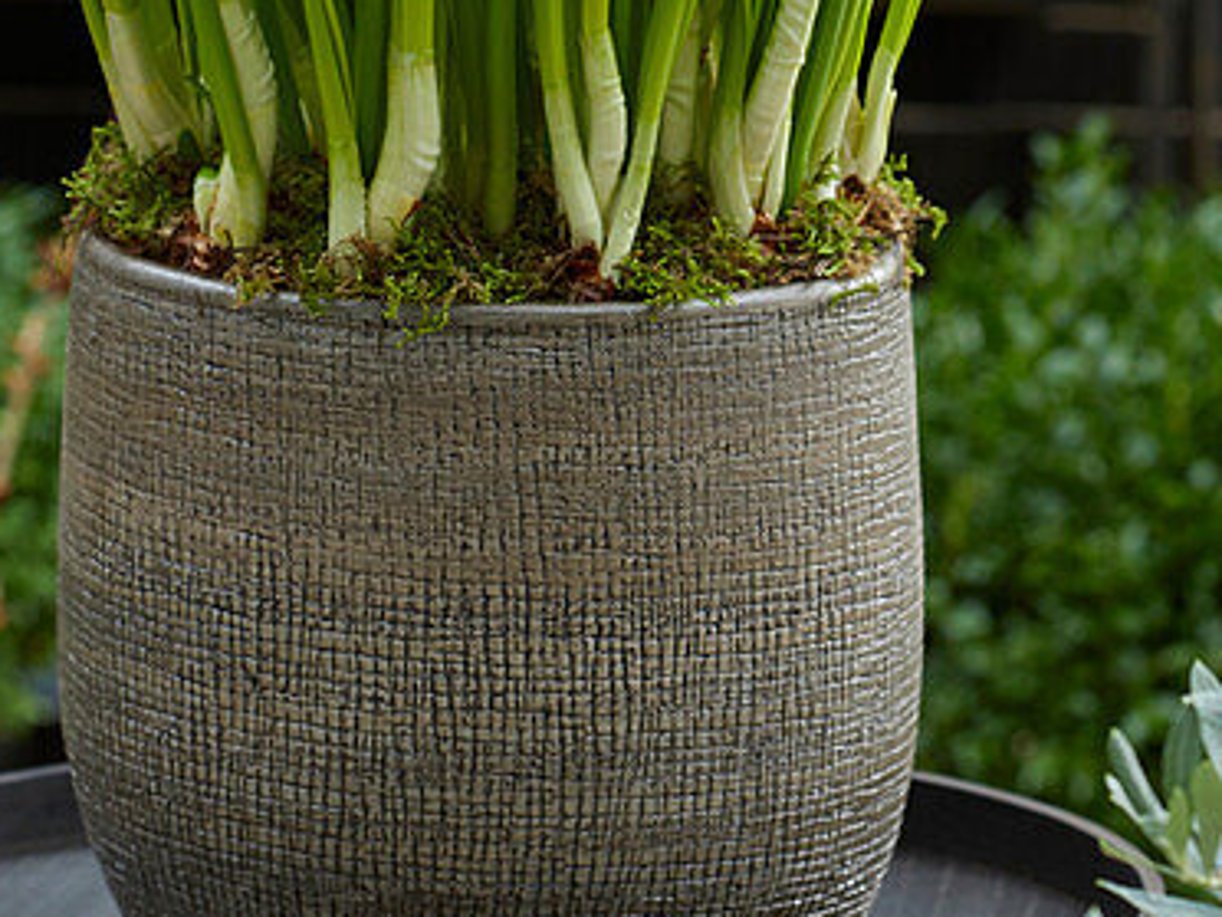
Which has the larger depth value, the textured ceramic pot or point column 977, row 550?
point column 977, row 550
How far away does point column 477, row 34 sit from the point where this was shot?
around 1.26 meters
Measure how far the textured ceramic pot at column 491, row 652 and point column 977, row 550 are from each other.
around 1.14 meters
How far is point column 294, row 649 from me, looking through this camera?
around 1.23 meters
Any idea how far point column 185, row 455 is from point column 294, row 649?
around 0.05 meters
